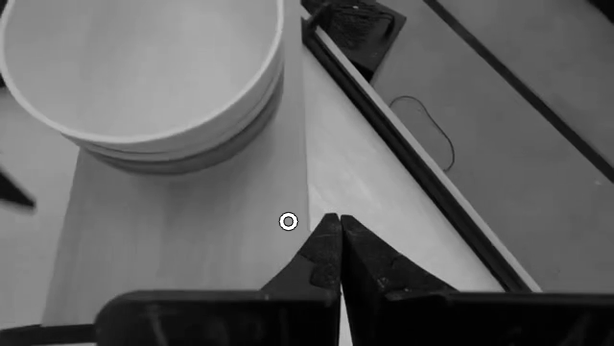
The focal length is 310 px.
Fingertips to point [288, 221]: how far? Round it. 17 centimeters
